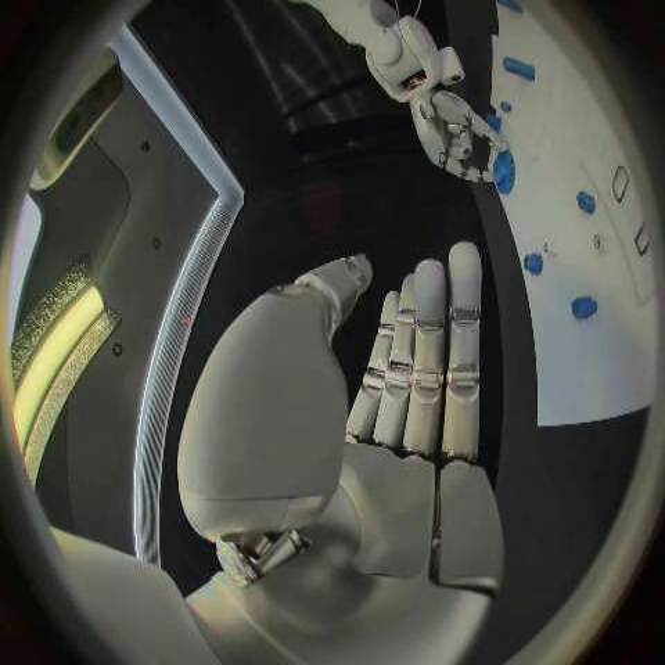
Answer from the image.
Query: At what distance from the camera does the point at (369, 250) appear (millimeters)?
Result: around 777 mm
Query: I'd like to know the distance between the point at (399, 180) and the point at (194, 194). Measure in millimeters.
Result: around 1677 mm
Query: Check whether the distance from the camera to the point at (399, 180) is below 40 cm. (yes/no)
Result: no
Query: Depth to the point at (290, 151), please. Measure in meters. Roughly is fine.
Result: around 1.32 m
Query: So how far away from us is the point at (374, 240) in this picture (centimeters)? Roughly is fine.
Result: around 79 cm
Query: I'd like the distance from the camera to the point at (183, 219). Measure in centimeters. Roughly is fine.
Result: around 115 cm
